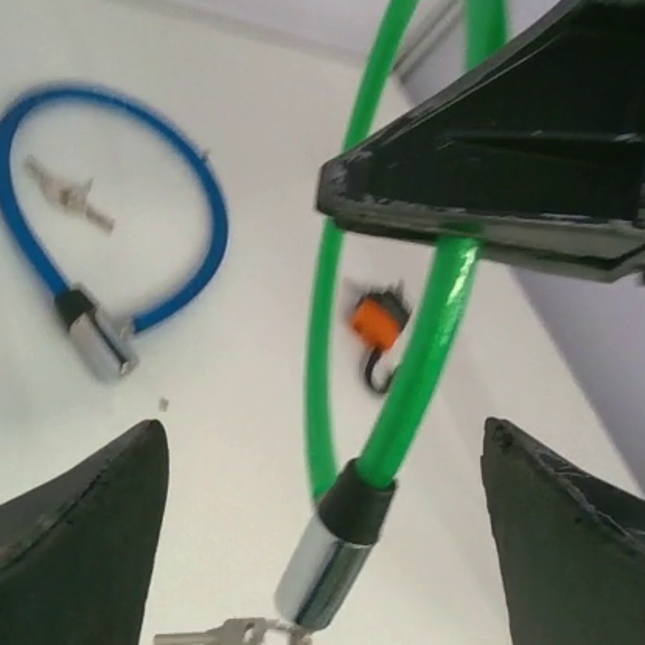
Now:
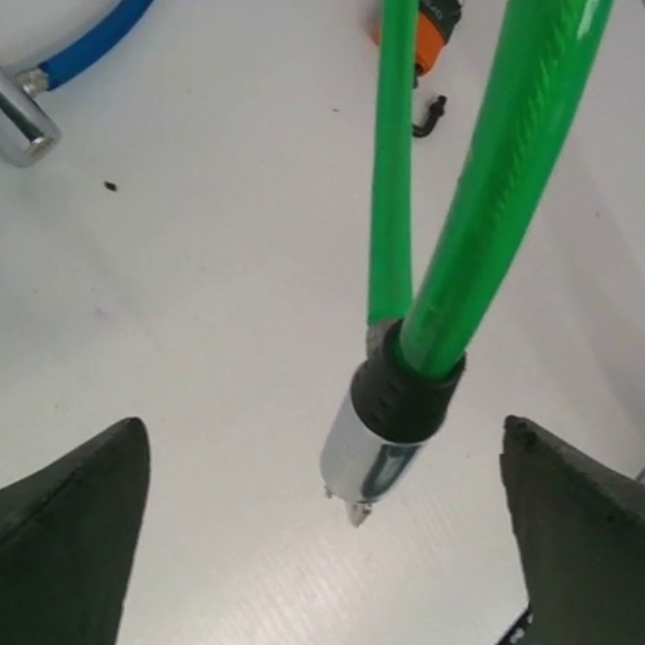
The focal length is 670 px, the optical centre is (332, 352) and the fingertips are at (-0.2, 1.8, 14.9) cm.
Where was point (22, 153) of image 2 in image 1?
[112, 373]
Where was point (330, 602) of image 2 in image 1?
out of view
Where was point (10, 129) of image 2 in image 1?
[107, 356]
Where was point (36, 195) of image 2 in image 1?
[114, 403]
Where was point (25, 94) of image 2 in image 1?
[121, 334]
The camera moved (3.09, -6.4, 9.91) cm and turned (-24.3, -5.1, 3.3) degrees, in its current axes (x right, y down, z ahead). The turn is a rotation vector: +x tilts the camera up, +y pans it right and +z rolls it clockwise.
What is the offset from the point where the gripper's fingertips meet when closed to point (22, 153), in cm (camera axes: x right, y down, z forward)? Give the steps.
Match in image 1: (112, 373)
Lens distortion: small
Without the rotation = (112, 373) rotated by (24.3, 5.1, -3.3) degrees = (156, 90)
Shift in x = 156 − 22 = 134 px
Pixels from centre = 156 − 332 = -176 px
Depth = (focal length × move right − pixels from centre × move ahead) / shift = (670 × 3.09 − (-176) × 9.91) / 134 = (2070.3 − (-1744.16)) / 134 = 3814.46 / 134 = 28.5 cm
Right of the camera ≈ -13.3 cm
Down from the camera ≈ -8.5 cm
From the fingertips = (right, down, depth) − fingertips = (-13.3, -8.5, 28.5) − (-0.2, 1.8, 14.9) = (-13.1, -10.3, 13.6) cm
Between the fingers? no
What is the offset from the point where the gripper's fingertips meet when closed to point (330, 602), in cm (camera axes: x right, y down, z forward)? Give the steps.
Match in image 1: out of view, so can't triangulate
Estimated depth ≈ 32.4 cm
Right of the camera = (x − centre x) × depth / focal length = (330 − 332) × 32.4 / 670 = -0.1 cm
Down from the camera = (y − centre y) × depth / focal length = (602 − 352) × 32.4 / 670 = 12.1 cm
From the fingertips = (right, down, depth) − fingertips = (-0.1, 12.1, 32.4) − (-0.2, 1.8, 14.9) = (0.1, 10.3, 17.5) cm
Between the fingers? no
